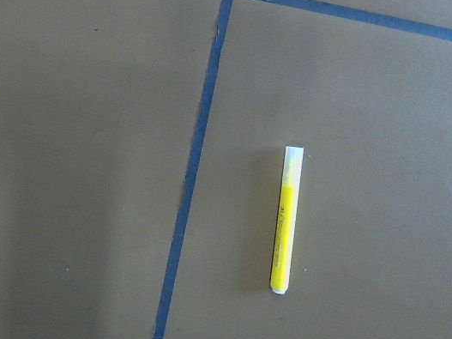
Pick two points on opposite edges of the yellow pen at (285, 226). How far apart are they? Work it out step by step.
Physical size ≈ 13.3 cm
Opposite edges: (278, 292), (294, 147)
Apparent size = √((294 - 278)² + (292 - 147)²) = 146 px
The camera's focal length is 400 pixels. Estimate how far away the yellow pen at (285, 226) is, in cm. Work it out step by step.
Depth = focal length × physical size / apparent size = 400 × 13.3 / 146 = 36.4 cm
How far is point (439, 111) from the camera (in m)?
0.36
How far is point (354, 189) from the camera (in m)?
0.36
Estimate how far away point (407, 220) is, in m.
0.36
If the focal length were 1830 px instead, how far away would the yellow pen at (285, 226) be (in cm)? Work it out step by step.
Depth = focal length × physical size / apparent size = 1830 × 13.3 / 146 = 166.7 cm
